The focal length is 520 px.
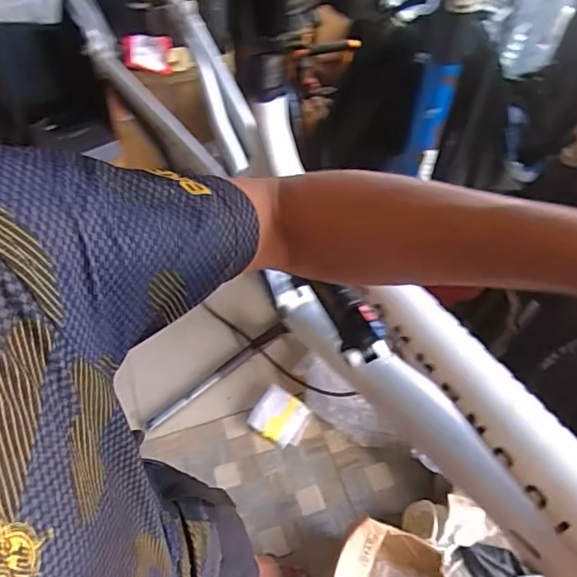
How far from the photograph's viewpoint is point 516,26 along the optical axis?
2.072m

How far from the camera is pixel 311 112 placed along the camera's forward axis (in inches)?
70.03

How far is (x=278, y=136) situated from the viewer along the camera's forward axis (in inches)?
23.92

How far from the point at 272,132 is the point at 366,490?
1.153m

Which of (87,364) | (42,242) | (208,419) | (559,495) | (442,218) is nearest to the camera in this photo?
(42,242)

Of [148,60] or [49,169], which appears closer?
[49,169]

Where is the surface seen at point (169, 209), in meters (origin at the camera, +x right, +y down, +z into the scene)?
(-0.069, -0.046, 0.292)

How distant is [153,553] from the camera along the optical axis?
357 millimetres

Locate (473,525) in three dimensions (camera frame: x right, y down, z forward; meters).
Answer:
(0.444, 0.572, 1.290)

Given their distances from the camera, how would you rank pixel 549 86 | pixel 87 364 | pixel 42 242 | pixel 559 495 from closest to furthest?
pixel 42 242
pixel 87 364
pixel 559 495
pixel 549 86

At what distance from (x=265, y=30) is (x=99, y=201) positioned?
0.911 ft

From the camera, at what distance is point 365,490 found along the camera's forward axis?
1453mm

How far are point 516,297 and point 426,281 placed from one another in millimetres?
1138

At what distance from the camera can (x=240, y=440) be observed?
1.483 meters

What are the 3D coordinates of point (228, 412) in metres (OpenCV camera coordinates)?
(-0.182, 0.369, 1.530)

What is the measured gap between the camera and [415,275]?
1.095ft

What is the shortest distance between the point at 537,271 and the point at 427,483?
4.241 ft

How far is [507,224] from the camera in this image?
275 mm

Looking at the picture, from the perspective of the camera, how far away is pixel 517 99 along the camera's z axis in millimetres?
1276

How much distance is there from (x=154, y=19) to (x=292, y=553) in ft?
5.143

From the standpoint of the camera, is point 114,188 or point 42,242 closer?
point 42,242

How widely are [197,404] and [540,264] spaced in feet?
4.448
